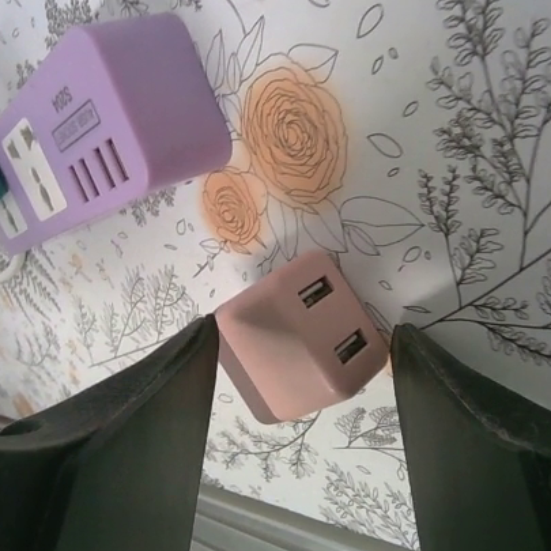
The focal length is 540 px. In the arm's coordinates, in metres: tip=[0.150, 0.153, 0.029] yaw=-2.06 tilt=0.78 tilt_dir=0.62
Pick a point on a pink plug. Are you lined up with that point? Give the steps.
Pink plug: pixel (294, 355)
Going straight down, the gripper lands at: (303, 333)
Offset right in the image ≈ 0.003 m
Offset up in the image ≈ -0.002 m
Image right, in the arm's axes = (cos(yaw), sin(yaw)) = (cos(-2.06), sin(-2.06)) = (-0.470, -0.883)
Image up, in the arm's axes = (-sin(yaw), cos(yaw)) = (0.883, -0.470)
Move = offset right × image right + offset up × image up = 0.003 × (-0.470, -0.883) + (-0.002) × (0.883, -0.470) = (-0.003, -0.002) m
Target = tip + move = (0.150, 0.153) + (-0.003, -0.002) = (0.147, 0.151) m
Length of the move = √((-0.003)² + (-0.002)²) = 0.004 m
Lined up (within 0.02 m)? 0.004 < 0.02, so yes
